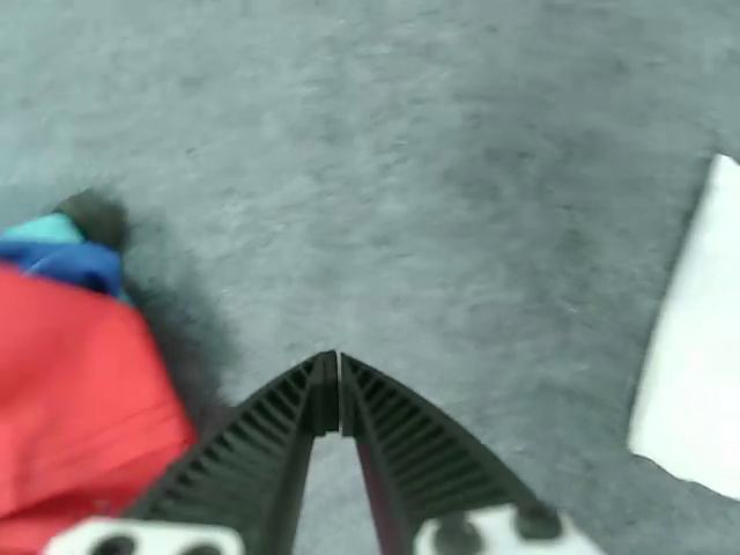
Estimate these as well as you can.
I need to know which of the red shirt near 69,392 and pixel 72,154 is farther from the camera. Pixel 72,154 is farther.
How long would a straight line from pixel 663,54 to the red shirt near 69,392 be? Estimated: 323 millimeters.
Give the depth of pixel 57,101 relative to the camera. Close to 281 millimeters.
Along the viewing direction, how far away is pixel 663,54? Close to 271 millimeters.
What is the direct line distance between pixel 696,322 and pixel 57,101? My estimate is 355 millimeters.
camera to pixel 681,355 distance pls About 268 millimeters.
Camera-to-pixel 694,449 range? Depth: 267 millimeters.
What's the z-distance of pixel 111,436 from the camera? It's roughly 214 millimeters from the lens.
